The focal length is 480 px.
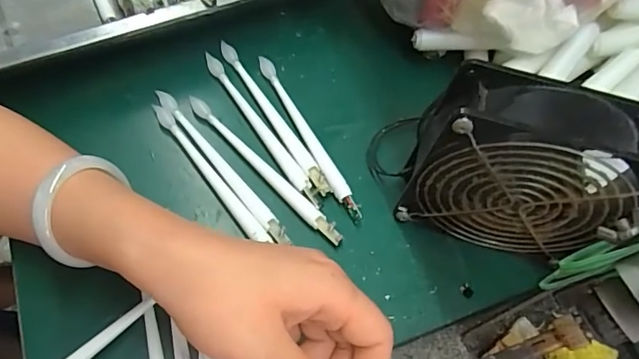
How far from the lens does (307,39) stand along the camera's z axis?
1.369 feet

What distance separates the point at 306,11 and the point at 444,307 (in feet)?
0.888

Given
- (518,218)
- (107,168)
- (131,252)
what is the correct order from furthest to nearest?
(518,218), (107,168), (131,252)

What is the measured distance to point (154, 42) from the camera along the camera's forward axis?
382 mm

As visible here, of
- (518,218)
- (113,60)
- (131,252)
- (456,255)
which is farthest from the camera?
(113,60)

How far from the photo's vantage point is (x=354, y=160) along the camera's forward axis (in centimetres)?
36.6

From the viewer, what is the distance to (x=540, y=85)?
0.261 meters

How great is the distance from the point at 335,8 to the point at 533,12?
160 millimetres

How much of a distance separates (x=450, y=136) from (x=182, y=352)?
186 millimetres

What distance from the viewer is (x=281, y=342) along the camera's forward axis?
0.200 meters

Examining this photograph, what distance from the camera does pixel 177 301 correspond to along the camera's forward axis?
0.203 meters

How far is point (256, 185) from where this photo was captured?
34.0cm

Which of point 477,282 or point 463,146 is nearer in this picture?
point 463,146

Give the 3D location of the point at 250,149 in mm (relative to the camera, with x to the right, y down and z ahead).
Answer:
(-52, -21, 349)

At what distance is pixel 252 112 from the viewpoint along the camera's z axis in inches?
14.36

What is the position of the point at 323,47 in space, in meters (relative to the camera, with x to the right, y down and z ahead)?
(0.002, -0.112, 0.417)

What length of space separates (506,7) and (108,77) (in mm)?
293

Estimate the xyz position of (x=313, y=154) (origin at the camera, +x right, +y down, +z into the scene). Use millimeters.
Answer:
(-6, -18, 351)

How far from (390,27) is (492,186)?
7.91 inches

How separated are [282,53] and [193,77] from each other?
0.077 metres

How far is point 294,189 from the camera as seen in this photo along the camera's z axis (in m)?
0.335

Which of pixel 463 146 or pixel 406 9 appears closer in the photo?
pixel 463 146

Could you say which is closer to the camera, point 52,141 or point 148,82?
point 52,141
